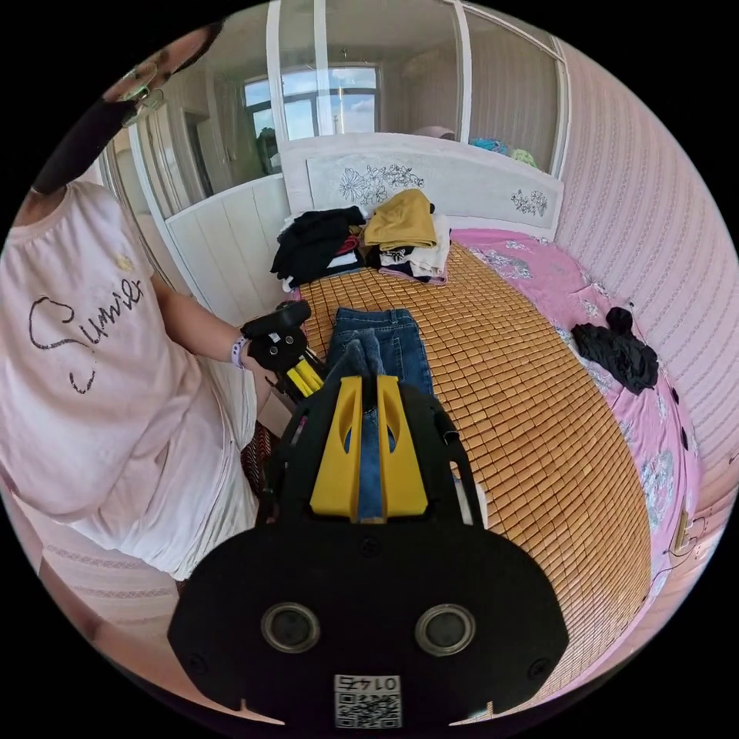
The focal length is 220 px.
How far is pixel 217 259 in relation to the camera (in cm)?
110.5

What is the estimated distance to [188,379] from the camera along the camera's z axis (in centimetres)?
27.6

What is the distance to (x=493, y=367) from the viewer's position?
0.595m

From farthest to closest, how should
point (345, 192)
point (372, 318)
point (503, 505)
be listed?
point (345, 192) > point (372, 318) > point (503, 505)

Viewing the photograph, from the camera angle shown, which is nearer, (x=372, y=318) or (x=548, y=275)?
(x=372, y=318)

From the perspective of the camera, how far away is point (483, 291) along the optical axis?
80.7 centimetres

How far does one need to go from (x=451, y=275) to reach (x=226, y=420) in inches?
38.83

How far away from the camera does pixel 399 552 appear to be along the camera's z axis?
0.043 m

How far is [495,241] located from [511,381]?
112.3 centimetres

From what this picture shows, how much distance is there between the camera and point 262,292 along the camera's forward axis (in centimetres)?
138.6

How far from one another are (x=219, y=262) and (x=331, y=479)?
5.466 feet

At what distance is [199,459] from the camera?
0.852ft

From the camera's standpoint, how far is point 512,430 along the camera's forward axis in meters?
0.488

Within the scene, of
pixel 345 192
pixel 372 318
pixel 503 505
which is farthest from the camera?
pixel 345 192

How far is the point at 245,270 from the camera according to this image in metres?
1.233

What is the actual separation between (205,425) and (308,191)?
3.918ft

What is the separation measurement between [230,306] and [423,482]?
179.9 cm

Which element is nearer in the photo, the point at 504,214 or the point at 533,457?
the point at 533,457

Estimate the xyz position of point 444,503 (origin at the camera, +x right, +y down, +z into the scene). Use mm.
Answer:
(23, 39, 59)

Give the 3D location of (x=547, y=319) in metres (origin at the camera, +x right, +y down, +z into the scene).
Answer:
(0.748, -0.242, 0.712)

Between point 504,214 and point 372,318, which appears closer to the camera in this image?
point 372,318

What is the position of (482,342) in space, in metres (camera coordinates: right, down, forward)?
(0.367, -0.115, 0.650)

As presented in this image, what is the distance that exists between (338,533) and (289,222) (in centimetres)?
110.2
